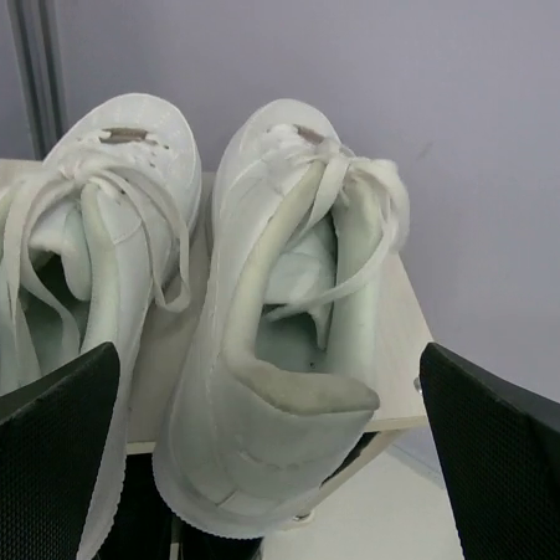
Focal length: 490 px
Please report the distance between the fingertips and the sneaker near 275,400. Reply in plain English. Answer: I'd put it at 12 mm.
